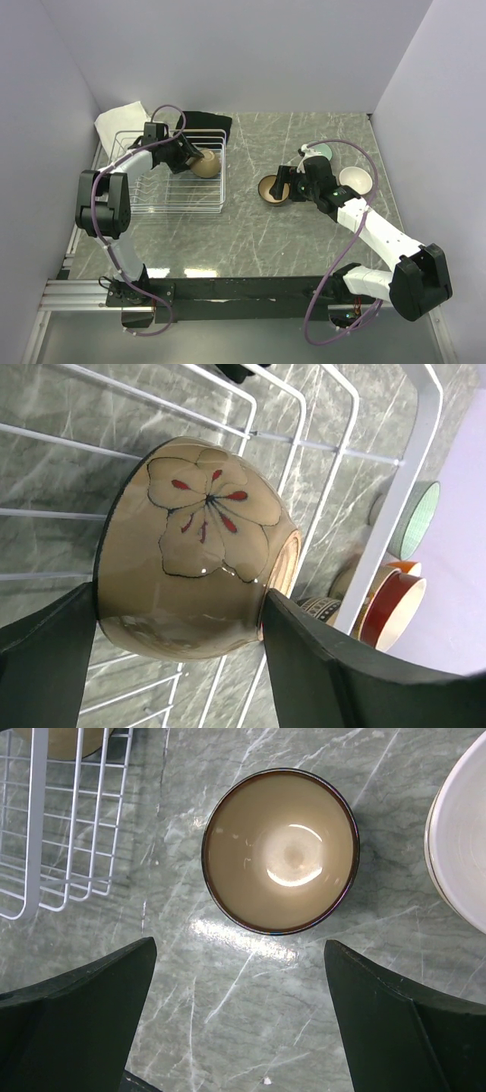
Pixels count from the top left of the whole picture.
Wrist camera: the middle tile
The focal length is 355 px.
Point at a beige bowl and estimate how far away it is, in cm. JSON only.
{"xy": [197, 549], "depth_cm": 12.9}
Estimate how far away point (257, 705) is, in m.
0.470
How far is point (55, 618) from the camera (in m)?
0.104
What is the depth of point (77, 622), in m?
0.120
